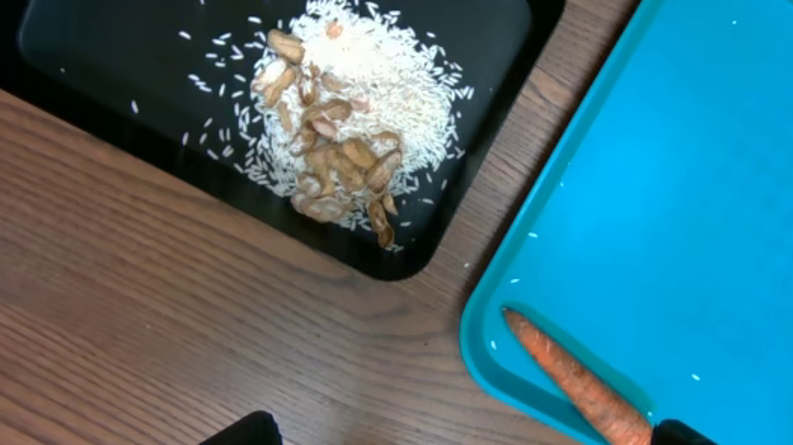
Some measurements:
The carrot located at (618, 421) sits 23.0 centimeters from the gripper's fingertips.
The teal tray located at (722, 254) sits 26.7 centimeters from the gripper's fingertips.
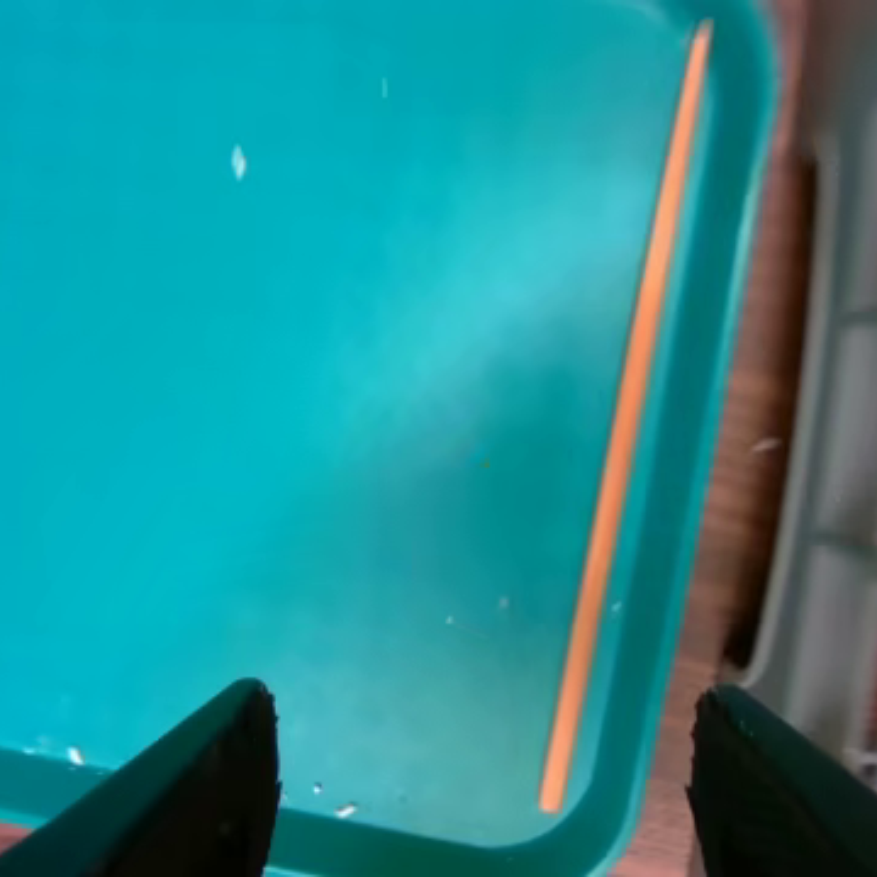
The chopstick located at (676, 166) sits 18.6 centimeters from the gripper's fingertips.
